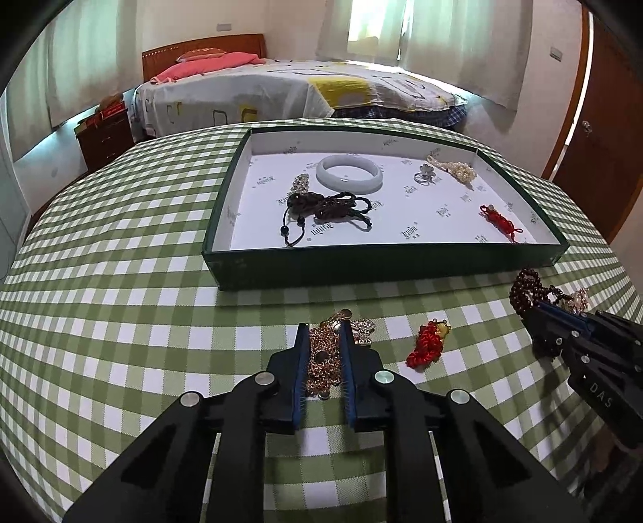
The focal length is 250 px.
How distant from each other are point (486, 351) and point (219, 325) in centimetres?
16.6

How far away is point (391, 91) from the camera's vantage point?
635 millimetres

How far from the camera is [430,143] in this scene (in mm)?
285

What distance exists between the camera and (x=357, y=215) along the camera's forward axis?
0.197 metres

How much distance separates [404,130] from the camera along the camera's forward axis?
45.2 cm

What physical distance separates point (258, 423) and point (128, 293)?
149 millimetres

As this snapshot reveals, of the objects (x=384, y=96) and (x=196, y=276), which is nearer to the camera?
(x=196, y=276)

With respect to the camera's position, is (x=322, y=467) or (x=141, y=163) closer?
(x=322, y=467)

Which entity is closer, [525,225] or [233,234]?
[233,234]

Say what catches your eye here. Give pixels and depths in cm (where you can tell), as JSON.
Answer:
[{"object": "green-and-white checked cloth", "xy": [121, 282], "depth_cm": 14.1}, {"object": "wooden nightstand", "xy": [105, 137]}, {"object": "pale jade bangle", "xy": [349, 173]}, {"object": "door", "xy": [603, 141]}, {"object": "gold chain necklace", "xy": [322, 354]}, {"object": "dark corded bracelet", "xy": [326, 207]}]

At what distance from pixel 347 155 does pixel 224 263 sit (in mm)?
199

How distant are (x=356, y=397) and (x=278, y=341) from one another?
0.226ft

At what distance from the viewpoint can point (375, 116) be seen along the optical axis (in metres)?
0.615

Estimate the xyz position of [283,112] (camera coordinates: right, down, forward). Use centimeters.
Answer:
(-10.0, -38.3, 51.0)

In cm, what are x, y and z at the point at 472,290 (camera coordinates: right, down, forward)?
(10.9, 1.6, 15.9)

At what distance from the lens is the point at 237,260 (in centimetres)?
12.3

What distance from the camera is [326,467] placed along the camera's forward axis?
0.087 m

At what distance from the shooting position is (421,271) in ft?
0.510
